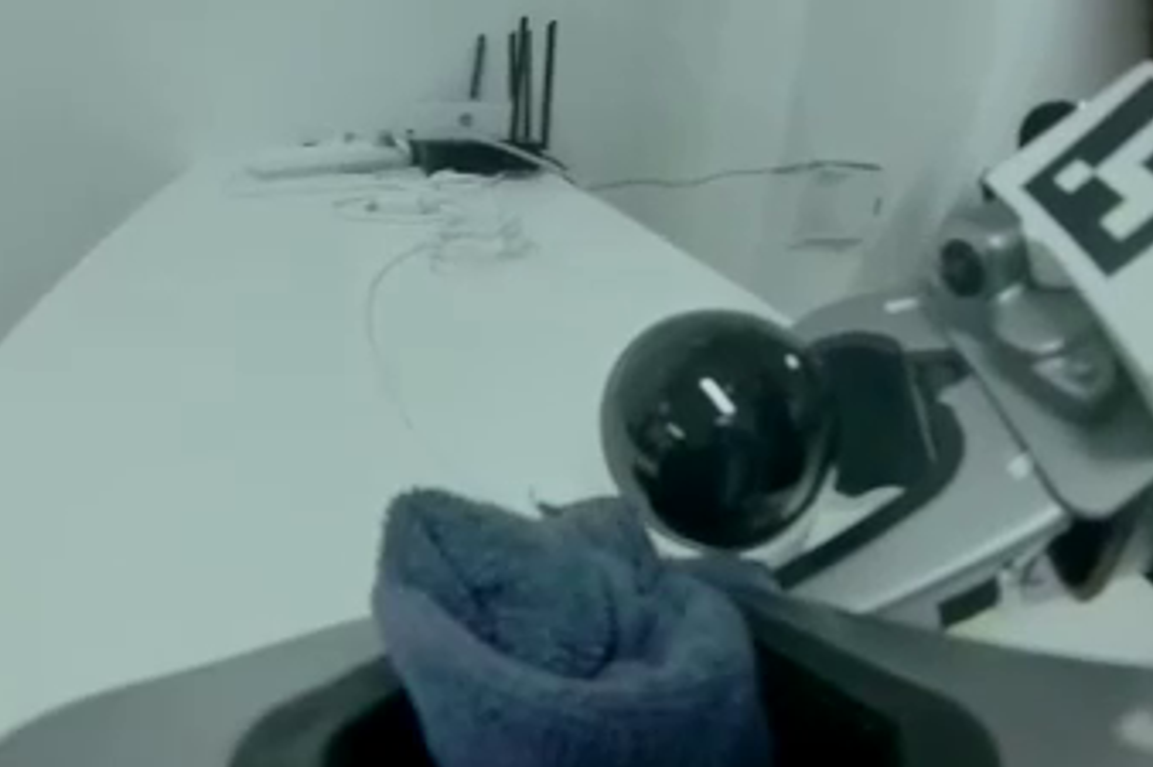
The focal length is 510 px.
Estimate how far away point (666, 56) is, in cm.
98.1
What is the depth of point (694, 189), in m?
1.031
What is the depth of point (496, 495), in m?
0.217
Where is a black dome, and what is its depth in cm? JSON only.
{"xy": [718, 427], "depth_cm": 10.6}
